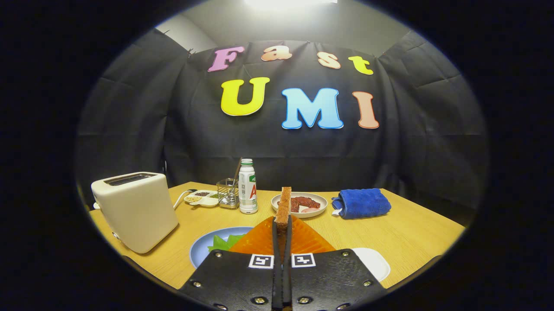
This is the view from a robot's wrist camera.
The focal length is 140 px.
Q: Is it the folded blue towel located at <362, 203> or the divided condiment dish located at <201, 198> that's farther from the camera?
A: It would be the divided condiment dish.
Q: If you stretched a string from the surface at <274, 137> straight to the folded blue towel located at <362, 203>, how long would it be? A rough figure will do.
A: Just about 0.57 meters.
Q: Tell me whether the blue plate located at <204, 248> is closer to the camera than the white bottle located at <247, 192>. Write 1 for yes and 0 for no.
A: 1
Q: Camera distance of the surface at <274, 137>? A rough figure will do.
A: That's 0.75 meters.
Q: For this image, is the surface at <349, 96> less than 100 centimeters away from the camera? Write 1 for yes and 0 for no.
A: 1
